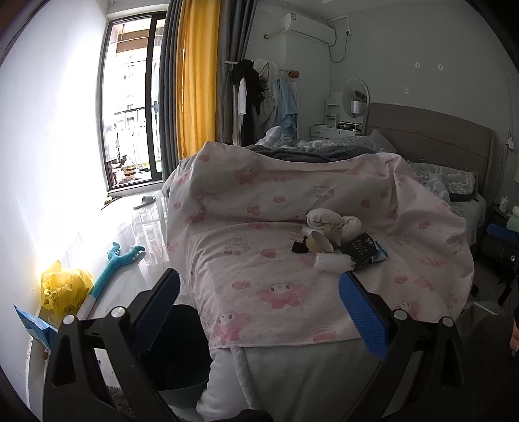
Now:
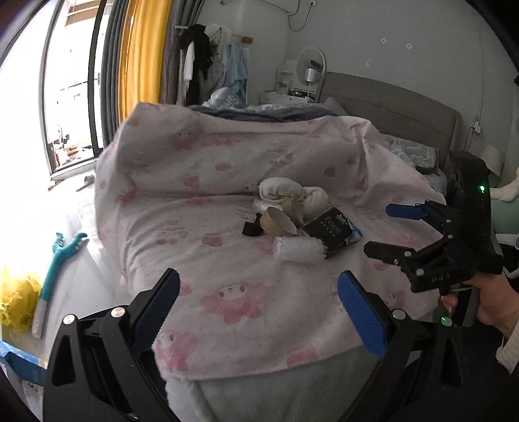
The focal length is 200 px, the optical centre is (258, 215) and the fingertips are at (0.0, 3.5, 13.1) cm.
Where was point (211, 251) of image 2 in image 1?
[267, 261]
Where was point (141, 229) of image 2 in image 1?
[210, 243]
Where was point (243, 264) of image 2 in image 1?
[290, 271]
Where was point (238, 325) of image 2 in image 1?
[281, 310]
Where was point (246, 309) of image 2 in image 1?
[289, 300]
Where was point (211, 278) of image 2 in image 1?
[265, 278]
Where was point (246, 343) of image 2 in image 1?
[285, 323]
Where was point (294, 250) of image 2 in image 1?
[328, 262]
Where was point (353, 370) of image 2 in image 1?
[362, 356]
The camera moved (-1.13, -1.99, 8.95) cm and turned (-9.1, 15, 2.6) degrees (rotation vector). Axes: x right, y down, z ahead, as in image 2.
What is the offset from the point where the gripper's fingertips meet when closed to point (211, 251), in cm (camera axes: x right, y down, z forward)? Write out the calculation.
Match in image 1: (267, 261)
Lens distortion: small
Corrected for the turn = (267, 261) rotated by (9.1, -15, -2.6) degrees = (216, 230)
Shift in y = 230 - 251 = -21 px
Pixels from centre = 230 - 215 = 15 px
Depth = (focal length * move down - pixels from centre * move ahead) / shift = (200 * (-1.99) - 15 * 8.95) / (-21) = (-398 - 134.25) / (-21) = -532.25 / (-21) = 25.3 cm
Right of the camera ~ -6.0 cm
Down from the camera ~ 4.7 cm
Offset = (right, down, depth) - fingertips = (-6.0, 4.7, 25.3) - (0.0, 3.5, 13.1) = (-6.0, 1.2, 12.2) cm
Would closing now pinch that exact spot? no
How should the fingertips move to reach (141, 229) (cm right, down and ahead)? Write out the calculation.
Match in image 1: (210, 243)
Lens distortion: too large to triangulate
Depth ~ 28.0 cm
Right of the camera ~ -18.6 cm
Down from the camera ~ 2.4 cm
Offset = (right, down, depth) - fingertips = (-18.6, 2.4, 28.0) - (0.0, 3.5, 13.1) = (-18.6, -1.1, 14.9) cm
Would closing now pinch that exact spot? no
